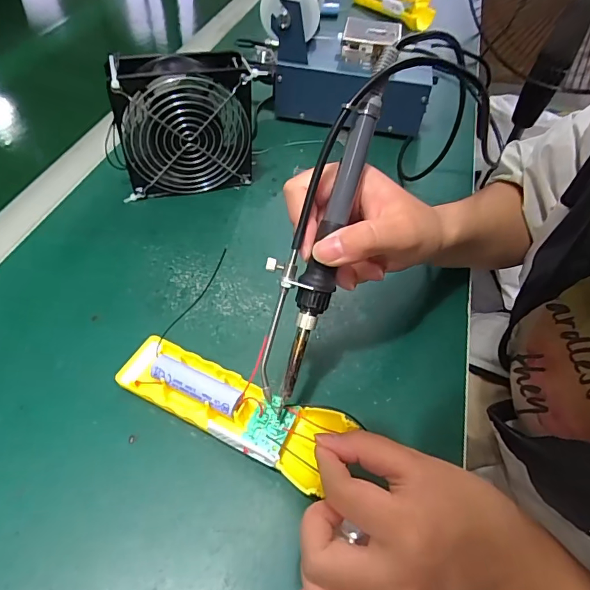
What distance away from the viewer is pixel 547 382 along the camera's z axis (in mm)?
314

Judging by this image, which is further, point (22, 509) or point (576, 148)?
point (576, 148)

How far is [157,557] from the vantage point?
9.99 inches

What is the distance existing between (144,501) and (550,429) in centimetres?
27.7

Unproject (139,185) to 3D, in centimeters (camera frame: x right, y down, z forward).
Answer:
(-15.3, -10.7, 43.1)

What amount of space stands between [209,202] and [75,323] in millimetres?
176

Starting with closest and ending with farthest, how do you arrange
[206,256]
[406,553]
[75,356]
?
[406,553]
[75,356]
[206,256]

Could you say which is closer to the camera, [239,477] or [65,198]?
[239,477]

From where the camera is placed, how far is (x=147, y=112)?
0.375 meters

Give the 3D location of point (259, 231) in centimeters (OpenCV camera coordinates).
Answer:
(-3.5, -6.3, 43.1)

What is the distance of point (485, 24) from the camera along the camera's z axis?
0.715 m

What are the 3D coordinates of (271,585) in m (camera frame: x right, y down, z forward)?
(-0.013, 0.165, 0.248)

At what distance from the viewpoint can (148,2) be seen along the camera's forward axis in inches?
47.02

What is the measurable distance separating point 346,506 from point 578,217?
243 millimetres

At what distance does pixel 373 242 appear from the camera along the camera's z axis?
234mm

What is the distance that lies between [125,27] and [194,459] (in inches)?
53.90

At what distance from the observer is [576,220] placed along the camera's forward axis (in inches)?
11.73

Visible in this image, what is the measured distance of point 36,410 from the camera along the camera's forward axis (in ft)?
0.991

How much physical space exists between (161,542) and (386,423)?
6.42 inches

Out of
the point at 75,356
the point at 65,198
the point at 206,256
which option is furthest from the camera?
the point at 65,198

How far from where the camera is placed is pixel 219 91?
1.253 ft

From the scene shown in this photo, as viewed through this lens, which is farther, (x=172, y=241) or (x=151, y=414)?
(x=172, y=241)

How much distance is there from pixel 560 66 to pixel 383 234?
76.9cm
